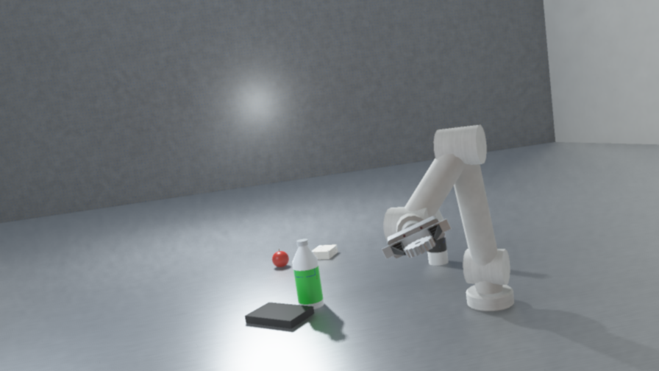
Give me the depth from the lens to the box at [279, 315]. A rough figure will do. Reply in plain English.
Close to 1.27m.
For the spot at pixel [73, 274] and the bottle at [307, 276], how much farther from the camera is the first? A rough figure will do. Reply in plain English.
The spot at pixel [73, 274] is farther by 0.82m.
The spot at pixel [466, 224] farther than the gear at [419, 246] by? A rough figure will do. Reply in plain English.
About 0.31m further away.
